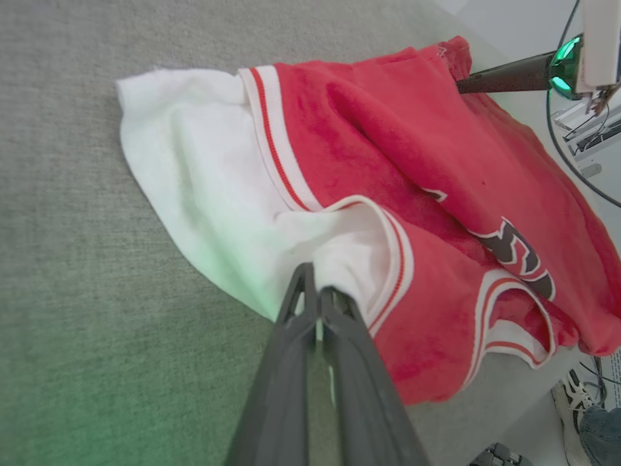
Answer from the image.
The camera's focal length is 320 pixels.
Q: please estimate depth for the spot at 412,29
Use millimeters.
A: Along the camera's viewing axis, the spot at 412,29 is 260 millimeters out.
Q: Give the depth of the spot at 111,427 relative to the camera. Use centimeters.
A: From the viewpoint of this photo, the spot at 111,427 is 9.6 centimeters away.
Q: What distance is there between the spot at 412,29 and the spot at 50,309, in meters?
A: As the crow flies, the spot at 412,29 to the spot at 50,309 is 0.302 meters.
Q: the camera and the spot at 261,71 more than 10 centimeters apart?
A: yes
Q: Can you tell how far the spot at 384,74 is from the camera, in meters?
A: From the lens, the spot at 384,74 is about 0.202 meters away.
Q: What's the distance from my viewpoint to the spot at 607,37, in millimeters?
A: The estimated depth of the spot at 607,37 from the camera is 208 millimeters.
